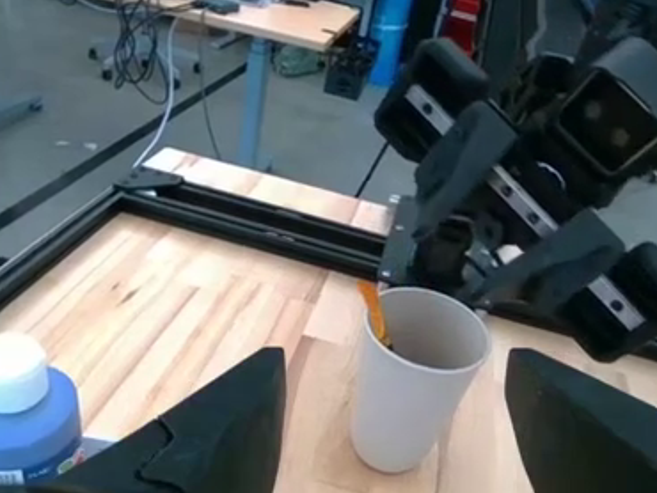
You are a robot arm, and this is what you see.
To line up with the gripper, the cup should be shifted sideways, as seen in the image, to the left.
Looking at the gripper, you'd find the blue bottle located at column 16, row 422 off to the left in this shot.
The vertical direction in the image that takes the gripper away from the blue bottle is up.
